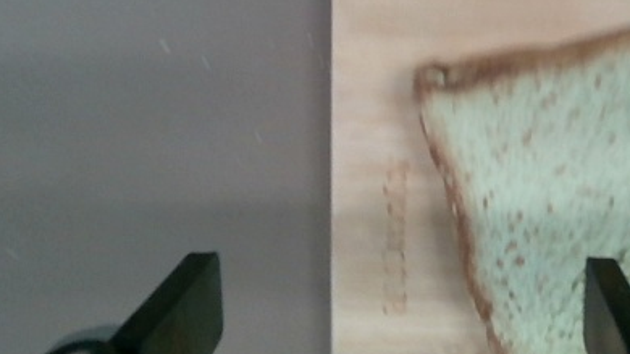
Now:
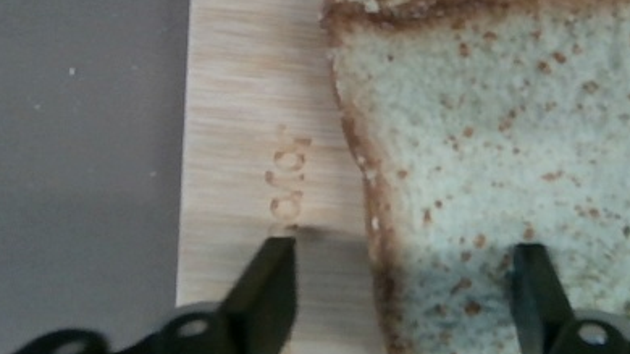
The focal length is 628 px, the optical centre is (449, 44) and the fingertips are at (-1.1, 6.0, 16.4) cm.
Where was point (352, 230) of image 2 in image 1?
[438, 218]
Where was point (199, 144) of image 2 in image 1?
[341, 172]
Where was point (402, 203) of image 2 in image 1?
[469, 196]
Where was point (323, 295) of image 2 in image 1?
[424, 264]
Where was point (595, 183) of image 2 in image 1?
[585, 174]
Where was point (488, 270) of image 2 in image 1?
[527, 235]
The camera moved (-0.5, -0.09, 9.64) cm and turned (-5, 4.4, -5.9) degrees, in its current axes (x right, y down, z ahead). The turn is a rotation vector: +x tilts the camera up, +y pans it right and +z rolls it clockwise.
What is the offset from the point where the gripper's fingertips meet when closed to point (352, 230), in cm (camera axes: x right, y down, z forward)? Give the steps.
Same point in image 1: (438, 218)
Lens distortion: small
With the camera's turn undone = (438, 218) rotated by (5, -4.4, 5.9) degrees = (376, 157)
Disparity in y = 157 - 230 = -73 px
Pixels from centre = 157 - 44 = 113 px
Depth = (focal length * move down - pixels from centre * move ahead) / disparity = (628 * (-0.09) - 113 * 9.64) / (-73) = (-56.52 - 1089.32) / (-73) = -1145.84 / (-73) = 15.7 cm
Right of the camera = (x - centre x) * depth / focal length = (352 - 449) * 15.7 / 628 = -2.4 cm
Down from the camera = (y - centre y) * depth / focal length = (230 - 44) * 15.7 / 628 = 4.6 cm
From the fingertips = (right, down, depth) - fingertips = (-2.4, 4.6, 15.7) - (-1.1, 6.0, 16.4) = (-1.3, -1.4, -0.7) cm
Between the fingers? maybe
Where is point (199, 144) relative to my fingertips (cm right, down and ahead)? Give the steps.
Same point in image 1: (341, 172)
Lens distortion: small
With the camera's turn undone = (341, 172) rotated by (5, -4.4, 5.9) degrees = (282, 103)
Disparity in x = 282 - 199 = 83 px
Pixels from centre = 282 - 449 = -167 px
Depth = (focal length * move right - pixels from centre * move ahead) / disparity = (628 * (-0.5) - (-167) * 9.64) / 83 = (-314 - (-1609.88)) / 83 = 1295.88 / 83 = 15.6 cm
Right of the camera = (x - centre x) * depth / focal length = (199 - 449) * 15.6 / 628 = -6.2 cm
Down from the camera = (y - centre y) * depth / focal length = (144 - 44) * 15.6 / 628 = 2.5 cm
From the fingertips = (right, down, depth) - fingertips = (-6.2, 2.5, 15.6) - (-1.1, 6.0, 16.4) = (-5.1, -3.5, -0.8) cm
Between the fingers? no
